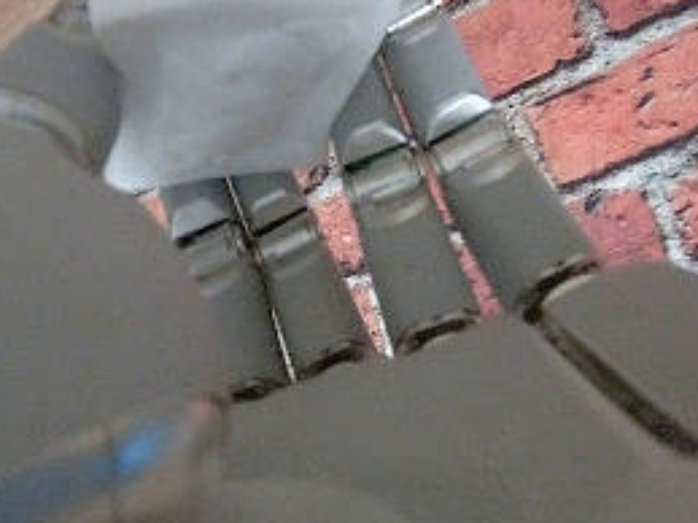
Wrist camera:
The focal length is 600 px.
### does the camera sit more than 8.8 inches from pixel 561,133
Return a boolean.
True

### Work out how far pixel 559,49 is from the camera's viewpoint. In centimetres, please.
40.4 centimetres.

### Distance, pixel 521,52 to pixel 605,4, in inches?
2.1 inches.

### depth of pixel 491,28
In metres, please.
0.415 metres.

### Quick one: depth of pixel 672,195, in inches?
15.8 inches.

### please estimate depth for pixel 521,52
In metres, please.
0.412 metres.

